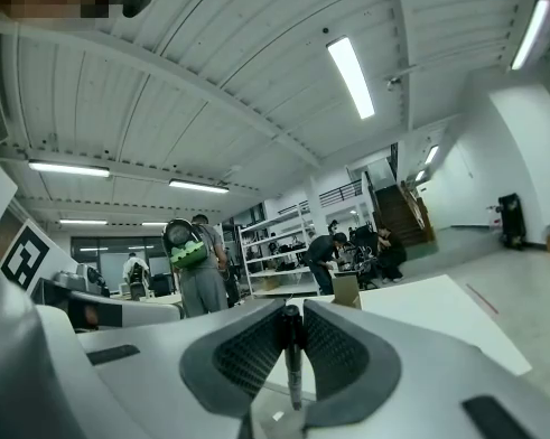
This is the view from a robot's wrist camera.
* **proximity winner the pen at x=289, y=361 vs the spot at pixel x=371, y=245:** pen at x=289, y=361
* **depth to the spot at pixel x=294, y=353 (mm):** 95
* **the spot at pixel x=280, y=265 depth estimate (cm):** 374.5
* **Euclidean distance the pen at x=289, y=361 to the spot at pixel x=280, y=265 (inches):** 148.6
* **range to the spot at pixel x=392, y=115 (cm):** 222.6
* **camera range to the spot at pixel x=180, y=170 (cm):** 295.2
